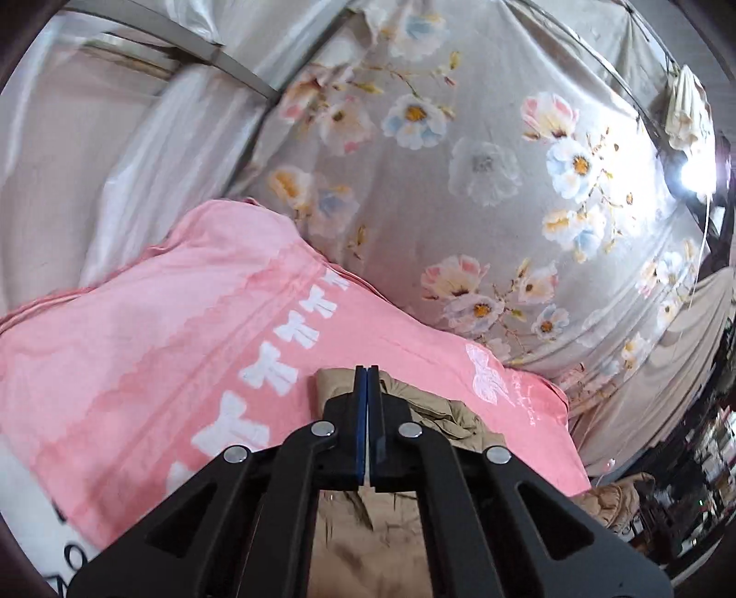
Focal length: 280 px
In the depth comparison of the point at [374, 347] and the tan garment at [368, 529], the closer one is the tan garment at [368, 529].
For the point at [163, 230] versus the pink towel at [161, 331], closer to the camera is the pink towel at [161, 331].
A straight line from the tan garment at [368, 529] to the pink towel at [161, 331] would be 42.3 cm long.
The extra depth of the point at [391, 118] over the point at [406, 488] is 58.3 cm.
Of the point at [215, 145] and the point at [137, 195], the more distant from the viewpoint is the point at [215, 145].
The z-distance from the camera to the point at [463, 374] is 81.0 cm.
